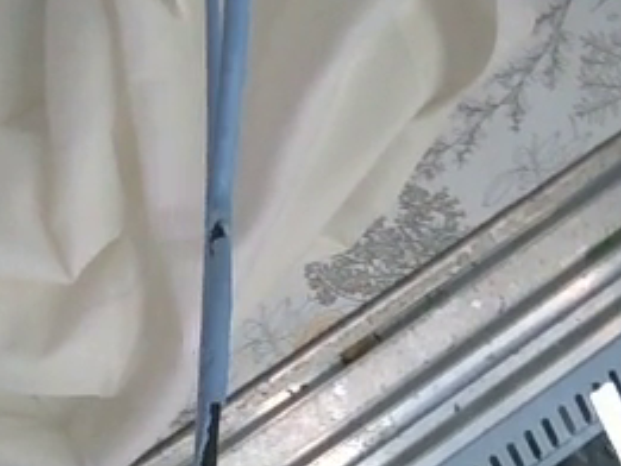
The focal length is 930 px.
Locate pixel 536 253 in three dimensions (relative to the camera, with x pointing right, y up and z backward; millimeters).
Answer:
(108, -11, -460)

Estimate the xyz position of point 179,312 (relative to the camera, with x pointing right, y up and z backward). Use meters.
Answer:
(-0.042, -0.025, -0.291)

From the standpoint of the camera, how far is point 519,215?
455 mm

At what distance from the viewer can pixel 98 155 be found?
30.6 cm

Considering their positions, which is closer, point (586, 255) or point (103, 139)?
point (103, 139)

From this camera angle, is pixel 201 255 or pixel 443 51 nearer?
pixel 201 255

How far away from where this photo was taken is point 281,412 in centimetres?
42.0

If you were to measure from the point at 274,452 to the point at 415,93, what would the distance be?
0.583 feet

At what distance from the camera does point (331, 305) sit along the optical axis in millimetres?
424

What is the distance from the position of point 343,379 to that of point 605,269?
14.6cm

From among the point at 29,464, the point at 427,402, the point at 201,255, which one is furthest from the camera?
the point at 427,402

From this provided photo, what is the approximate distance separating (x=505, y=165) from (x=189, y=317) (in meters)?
0.212

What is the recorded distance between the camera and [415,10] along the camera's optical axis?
0.328m

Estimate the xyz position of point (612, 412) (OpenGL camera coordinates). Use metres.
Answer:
(0.156, -0.094, -0.486)

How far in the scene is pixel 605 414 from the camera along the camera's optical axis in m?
0.485

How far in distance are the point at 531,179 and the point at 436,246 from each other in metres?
0.057

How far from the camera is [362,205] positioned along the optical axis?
0.414 metres

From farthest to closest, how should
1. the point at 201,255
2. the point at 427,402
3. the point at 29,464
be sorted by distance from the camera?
the point at 427,402
the point at 29,464
the point at 201,255

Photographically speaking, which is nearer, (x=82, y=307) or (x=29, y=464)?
(x=82, y=307)

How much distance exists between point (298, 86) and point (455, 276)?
0.557 ft

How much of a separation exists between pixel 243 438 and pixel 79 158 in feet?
0.551

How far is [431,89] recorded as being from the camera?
34.0 cm

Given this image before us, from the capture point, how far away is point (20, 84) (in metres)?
0.337
